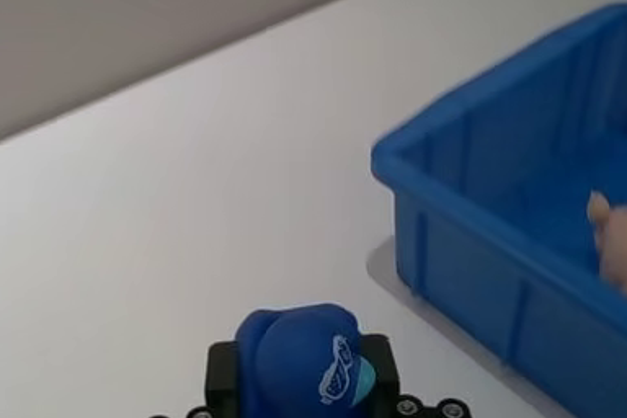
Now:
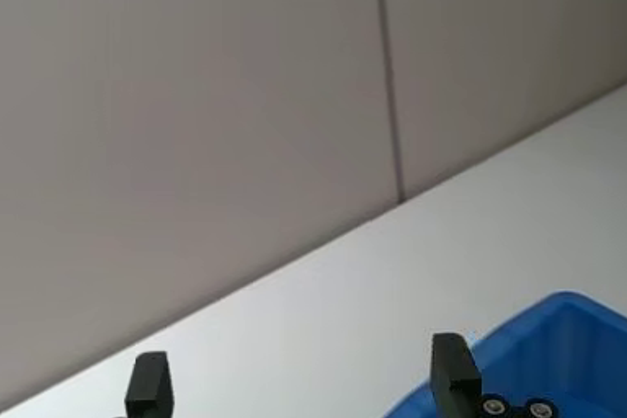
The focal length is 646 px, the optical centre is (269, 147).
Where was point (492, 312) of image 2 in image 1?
hidden
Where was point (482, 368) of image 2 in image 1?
[533, 72]
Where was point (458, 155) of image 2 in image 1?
out of view
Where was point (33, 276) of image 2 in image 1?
out of view
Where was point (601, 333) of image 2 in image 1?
out of view
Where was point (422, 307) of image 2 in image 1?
[434, 59]
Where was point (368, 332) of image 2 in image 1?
[375, 81]
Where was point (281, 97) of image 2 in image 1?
out of view
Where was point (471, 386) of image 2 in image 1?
on the gripper
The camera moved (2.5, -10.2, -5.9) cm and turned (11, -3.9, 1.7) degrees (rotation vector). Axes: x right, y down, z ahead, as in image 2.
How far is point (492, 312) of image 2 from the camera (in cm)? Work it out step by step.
Same point in image 1: hidden, so can't triangulate
Depth by eye: about 47.3 cm
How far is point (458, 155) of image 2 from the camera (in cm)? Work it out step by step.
Same point in image 1: out of view, so can't triangulate
Depth by eye: about 65.4 cm
